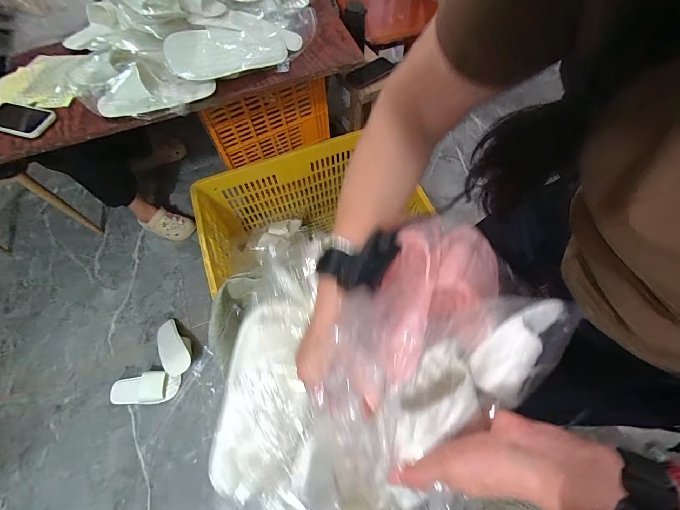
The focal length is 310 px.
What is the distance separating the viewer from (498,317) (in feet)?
1.05

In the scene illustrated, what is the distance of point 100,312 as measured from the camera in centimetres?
125.6

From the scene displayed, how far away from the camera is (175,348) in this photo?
1.11 metres

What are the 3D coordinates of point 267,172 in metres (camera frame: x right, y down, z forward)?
(-0.244, -0.279, 1.054)

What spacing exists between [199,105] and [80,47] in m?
0.41

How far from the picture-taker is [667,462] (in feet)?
0.72

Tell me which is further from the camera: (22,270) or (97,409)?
(22,270)

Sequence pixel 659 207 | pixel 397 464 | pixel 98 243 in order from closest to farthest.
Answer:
pixel 659 207, pixel 397 464, pixel 98 243

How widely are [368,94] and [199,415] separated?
121.6 centimetres

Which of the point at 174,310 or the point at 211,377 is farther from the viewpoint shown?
the point at 174,310

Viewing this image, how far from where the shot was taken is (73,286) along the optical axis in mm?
1306

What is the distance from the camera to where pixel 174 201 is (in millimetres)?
1500

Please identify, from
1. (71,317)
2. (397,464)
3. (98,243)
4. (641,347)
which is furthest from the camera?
(98,243)

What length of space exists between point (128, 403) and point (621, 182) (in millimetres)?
1385

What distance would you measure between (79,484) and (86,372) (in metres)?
0.35

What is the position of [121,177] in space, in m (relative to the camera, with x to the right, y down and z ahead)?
(-0.957, -0.340, 1.367)

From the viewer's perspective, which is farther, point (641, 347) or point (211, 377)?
point (211, 377)

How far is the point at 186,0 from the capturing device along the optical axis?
2.396 ft

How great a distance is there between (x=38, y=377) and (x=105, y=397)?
0.932ft

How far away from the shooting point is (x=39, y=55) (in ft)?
2.93

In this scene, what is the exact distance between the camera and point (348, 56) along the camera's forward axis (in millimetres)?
892

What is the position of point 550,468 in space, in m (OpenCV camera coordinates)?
(0.155, 0.158, 0.230)

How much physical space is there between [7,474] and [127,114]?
1.22 m
